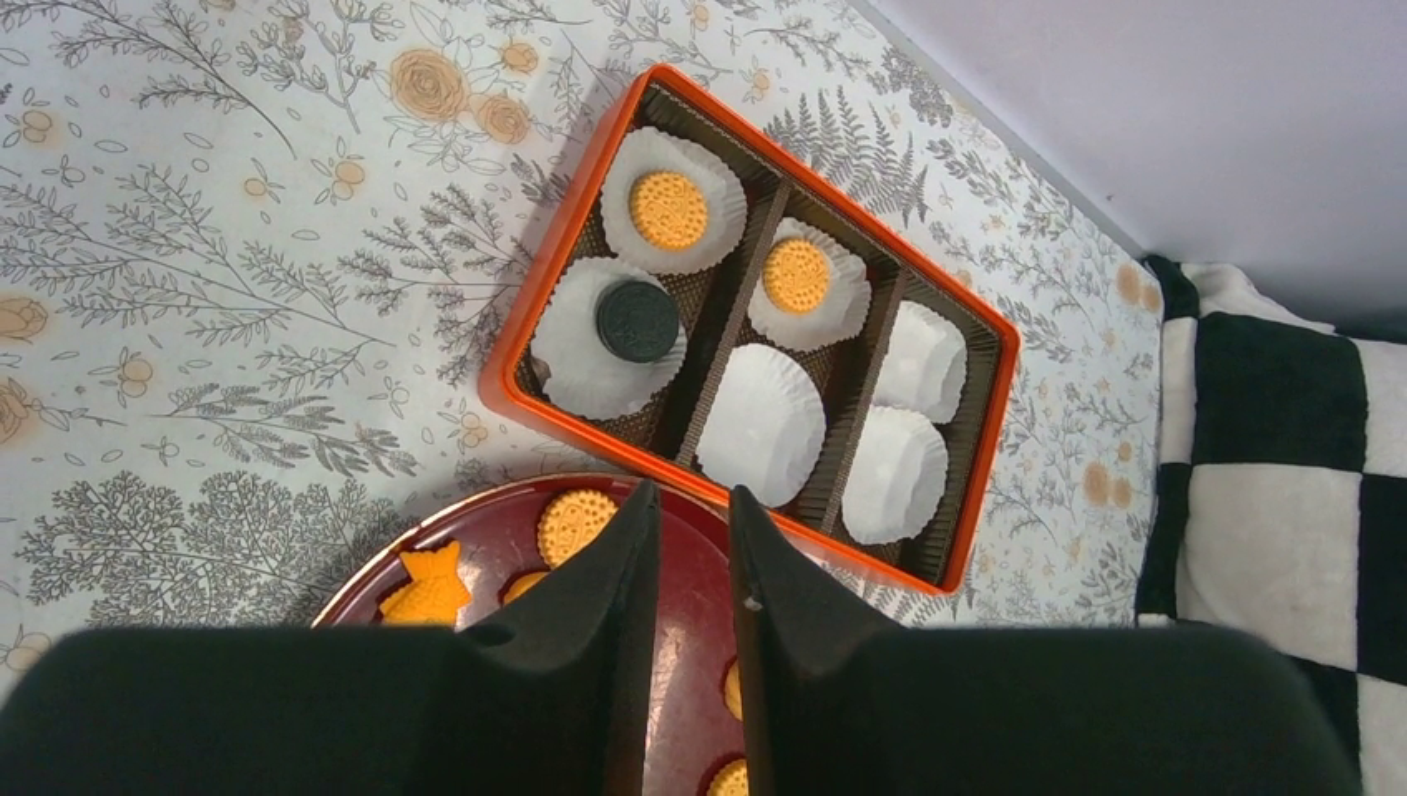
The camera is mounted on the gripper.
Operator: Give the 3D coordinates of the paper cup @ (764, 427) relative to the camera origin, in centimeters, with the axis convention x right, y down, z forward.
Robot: (3.6, 1.3, 45.0)
